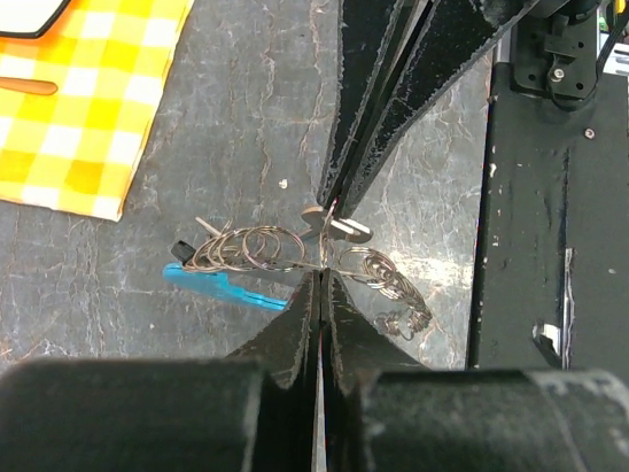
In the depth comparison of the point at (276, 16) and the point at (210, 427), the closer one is the point at (210, 427).
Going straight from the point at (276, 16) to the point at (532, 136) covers 23.1 cm.
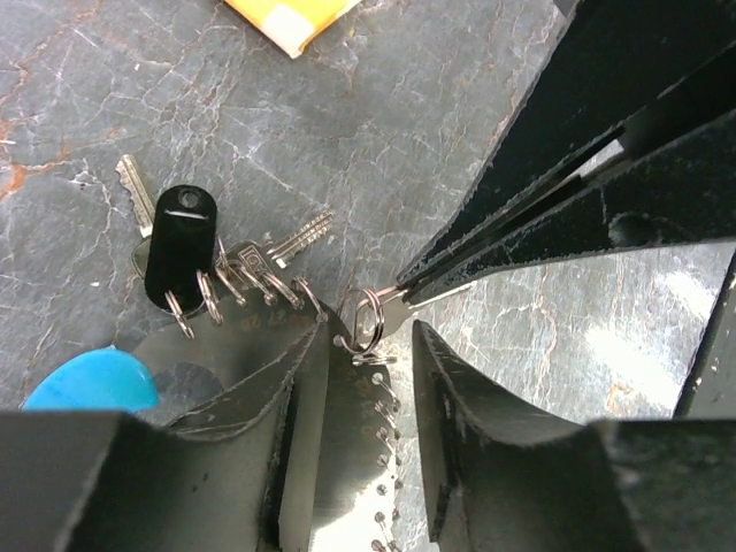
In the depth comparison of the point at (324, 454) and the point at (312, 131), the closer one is the point at (324, 454).
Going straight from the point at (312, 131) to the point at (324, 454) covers 13.2 cm.
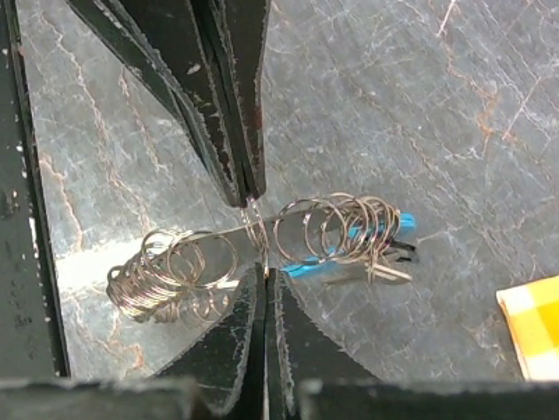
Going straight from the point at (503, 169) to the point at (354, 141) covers 10.1 cm.
